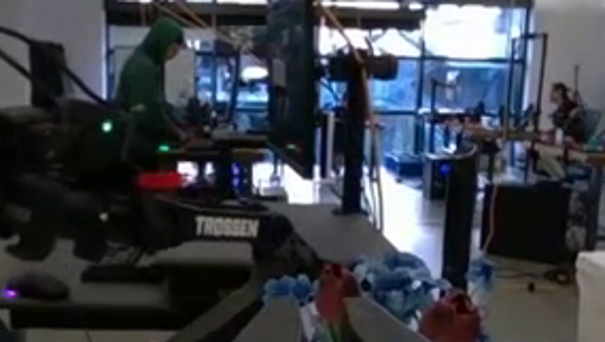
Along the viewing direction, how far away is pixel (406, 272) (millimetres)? 539mm, roughly.
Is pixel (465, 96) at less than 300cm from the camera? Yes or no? No.
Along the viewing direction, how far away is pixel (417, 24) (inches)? 241.6in.
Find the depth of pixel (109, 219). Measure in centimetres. Depth: 64.6cm.
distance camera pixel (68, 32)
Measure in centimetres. I'd say 576.9cm.
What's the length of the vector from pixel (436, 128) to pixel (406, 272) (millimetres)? The distance is about 5643mm.
